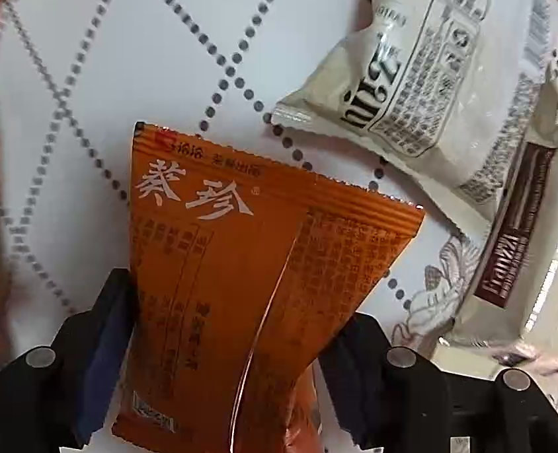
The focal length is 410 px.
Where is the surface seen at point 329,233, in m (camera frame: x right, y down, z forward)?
(0.010, 0.001, 0.078)

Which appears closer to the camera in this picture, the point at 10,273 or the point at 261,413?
the point at 261,413

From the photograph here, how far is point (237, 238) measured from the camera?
0.082 metres

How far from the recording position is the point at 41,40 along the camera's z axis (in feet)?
0.375

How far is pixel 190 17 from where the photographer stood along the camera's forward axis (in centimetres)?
11.0

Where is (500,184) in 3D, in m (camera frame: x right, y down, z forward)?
(0.071, -0.011, 0.115)

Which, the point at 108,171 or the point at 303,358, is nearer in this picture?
the point at 303,358

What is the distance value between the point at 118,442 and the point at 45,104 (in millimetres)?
133

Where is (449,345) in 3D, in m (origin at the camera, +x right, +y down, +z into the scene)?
(0.055, 0.039, 0.120)

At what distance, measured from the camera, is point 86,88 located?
116 millimetres

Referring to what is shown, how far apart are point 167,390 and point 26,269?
72 mm

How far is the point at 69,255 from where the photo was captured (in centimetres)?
12.5

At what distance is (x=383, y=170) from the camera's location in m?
0.121

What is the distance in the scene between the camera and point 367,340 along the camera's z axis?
0.087 metres

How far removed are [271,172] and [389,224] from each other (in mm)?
25

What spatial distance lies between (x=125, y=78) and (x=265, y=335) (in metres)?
0.087

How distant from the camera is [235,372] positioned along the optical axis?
93 mm

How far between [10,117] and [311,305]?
0.400 ft

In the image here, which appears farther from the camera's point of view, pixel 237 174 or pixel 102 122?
pixel 102 122

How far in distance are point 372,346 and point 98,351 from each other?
0.059 m

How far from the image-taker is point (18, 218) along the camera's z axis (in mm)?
124
